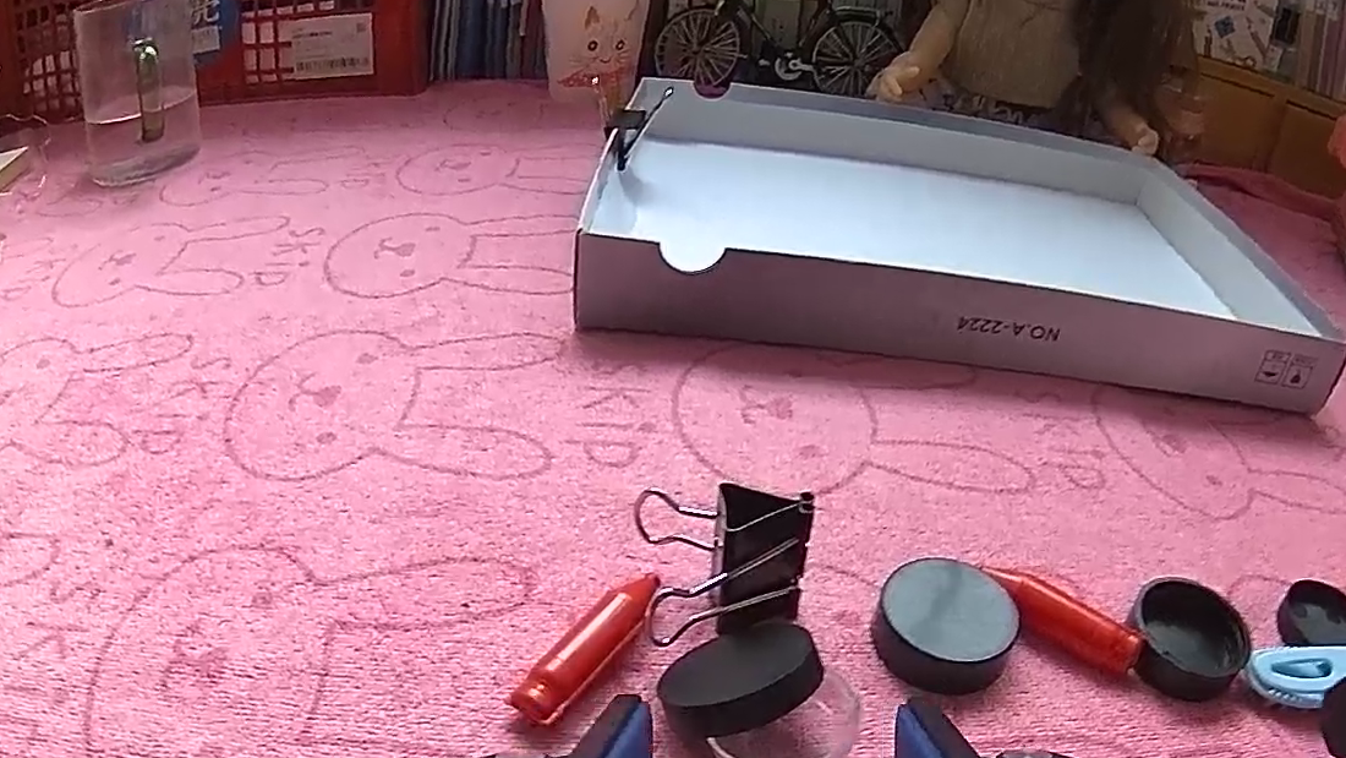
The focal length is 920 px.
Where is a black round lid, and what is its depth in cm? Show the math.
Pixel: (945, 622)
Edges: (879, 605), (1009, 648)
Size in the image = √((1009 - 879)² + (648 - 605)²) = 137 px
Physical size ≈ 3.1 cm
Depth = focal length · physical size / size in the image = 920 · 3.1 / 137 = 20.8 cm
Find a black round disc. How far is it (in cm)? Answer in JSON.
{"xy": [1312, 616], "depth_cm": 23.1}
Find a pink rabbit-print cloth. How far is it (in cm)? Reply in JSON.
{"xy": [266, 462], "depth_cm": 22.8}
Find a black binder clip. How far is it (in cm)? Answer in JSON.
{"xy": [761, 534], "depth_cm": 19.1}
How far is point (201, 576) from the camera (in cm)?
19.2
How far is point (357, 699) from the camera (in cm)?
17.5
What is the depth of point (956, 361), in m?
0.312
